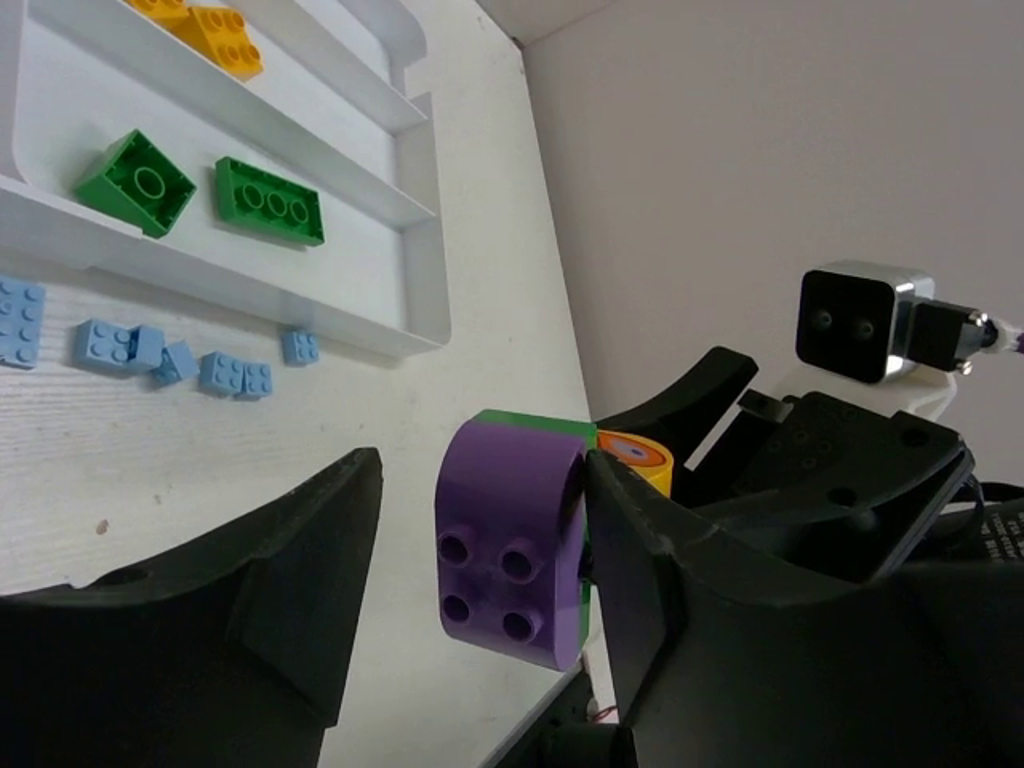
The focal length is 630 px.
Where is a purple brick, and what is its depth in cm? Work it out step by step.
Position in the image: (509, 484)
Endpoints: (504, 653), (512, 426)
Size in pixels = √((512 − 504)² + (653 − 426)²) = 227 px
True size ≈ 5.6 cm
Distance = focal length × true size / size in pixels = 630 × 5.6 / 227 = 15.5 cm
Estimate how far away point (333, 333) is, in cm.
36.4
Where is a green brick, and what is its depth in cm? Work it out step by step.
Position in the image: (258, 200)
Endpoints: (217, 184), (322, 227)
Size in pixels = √((322 − 217)² + (227 − 184)²) = 113 px
True size ≈ 6.4 cm
Distance = focal length × true size / size in pixels = 630 × 6.4 / 113 = 35.7 cm
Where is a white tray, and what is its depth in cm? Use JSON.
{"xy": [90, 72], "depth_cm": 26.6}
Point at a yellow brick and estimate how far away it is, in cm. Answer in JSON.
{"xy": [215, 31], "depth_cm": 30.5}
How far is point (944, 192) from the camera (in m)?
0.619
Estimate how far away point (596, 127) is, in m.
0.784
